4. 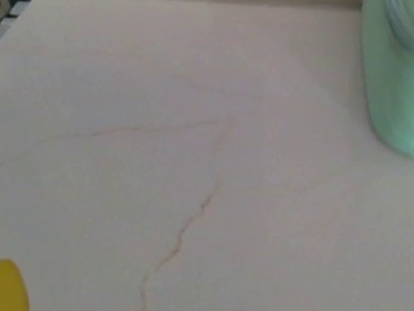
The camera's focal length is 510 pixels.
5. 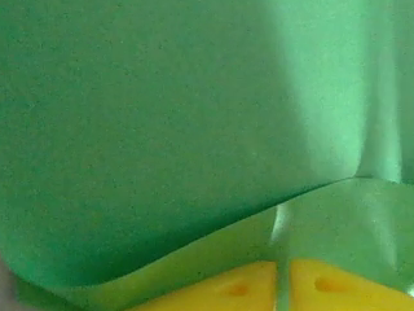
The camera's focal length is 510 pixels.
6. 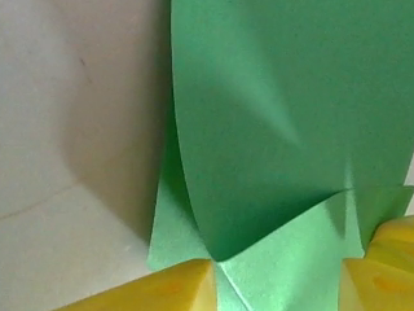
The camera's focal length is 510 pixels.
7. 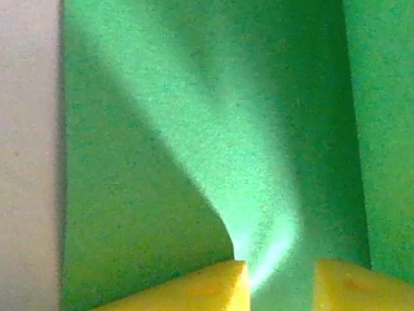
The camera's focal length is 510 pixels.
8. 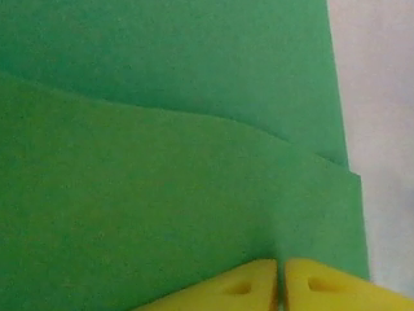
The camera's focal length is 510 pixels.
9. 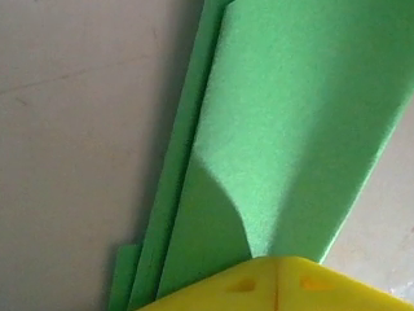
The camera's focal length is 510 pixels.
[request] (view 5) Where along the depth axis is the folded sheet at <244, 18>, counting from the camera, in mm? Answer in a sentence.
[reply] Seen from the camera, the folded sheet at <244, 18> lies at a depth of 63 millimeters.
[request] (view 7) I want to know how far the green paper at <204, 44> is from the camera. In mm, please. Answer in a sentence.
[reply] The distance from the camera to the green paper at <204, 44> is 73 millimeters.
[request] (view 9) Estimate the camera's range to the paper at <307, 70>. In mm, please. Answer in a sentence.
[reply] The estimated depth of the paper at <307, 70> from the camera is 89 millimeters.
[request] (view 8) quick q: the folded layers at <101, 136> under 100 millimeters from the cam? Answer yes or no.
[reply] Yes
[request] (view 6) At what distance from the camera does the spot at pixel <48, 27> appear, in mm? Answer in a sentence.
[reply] The picture puts the spot at pixel <48, 27> at a depth of 74 millimeters.
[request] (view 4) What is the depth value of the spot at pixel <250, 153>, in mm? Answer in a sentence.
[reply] The picture puts the spot at pixel <250, 153> at a depth of 342 millimeters.
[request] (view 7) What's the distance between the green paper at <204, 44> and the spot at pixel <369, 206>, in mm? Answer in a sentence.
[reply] The direct distance between the green paper at <204, 44> and the spot at pixel <369, 206> works out to 56 millimeters.
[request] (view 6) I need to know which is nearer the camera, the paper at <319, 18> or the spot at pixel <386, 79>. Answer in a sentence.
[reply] Checking the paper at <319, 18> against the spot at pixel <386, 79>, the one with less depth is the paper at <319, 18>.
